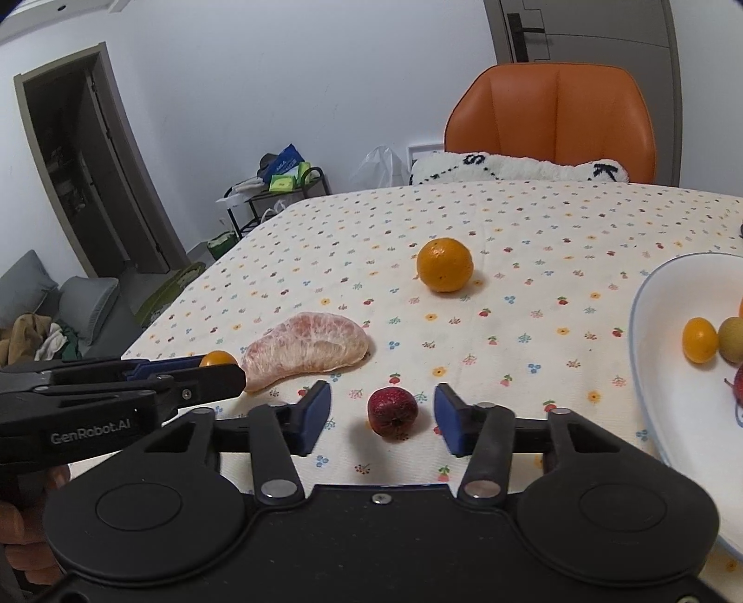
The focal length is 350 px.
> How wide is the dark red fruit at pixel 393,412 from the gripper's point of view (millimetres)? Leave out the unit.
25
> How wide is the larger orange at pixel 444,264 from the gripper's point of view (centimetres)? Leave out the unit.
4.0
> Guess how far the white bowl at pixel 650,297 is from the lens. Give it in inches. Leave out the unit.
5.7
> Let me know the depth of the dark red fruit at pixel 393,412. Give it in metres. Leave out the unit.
0.157
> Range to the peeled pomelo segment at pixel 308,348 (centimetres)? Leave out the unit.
21.4
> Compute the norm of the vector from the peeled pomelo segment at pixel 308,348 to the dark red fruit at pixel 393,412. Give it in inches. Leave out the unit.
3.2
